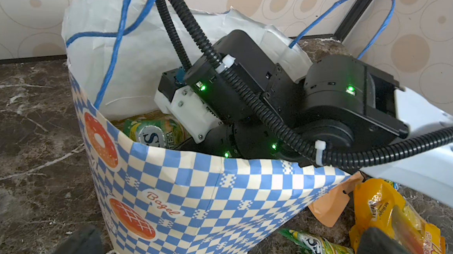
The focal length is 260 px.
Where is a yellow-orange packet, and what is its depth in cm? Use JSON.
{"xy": [385, 211], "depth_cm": 42.7}
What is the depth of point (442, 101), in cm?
71.6
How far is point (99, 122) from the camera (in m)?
0.179
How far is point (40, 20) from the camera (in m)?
0.498
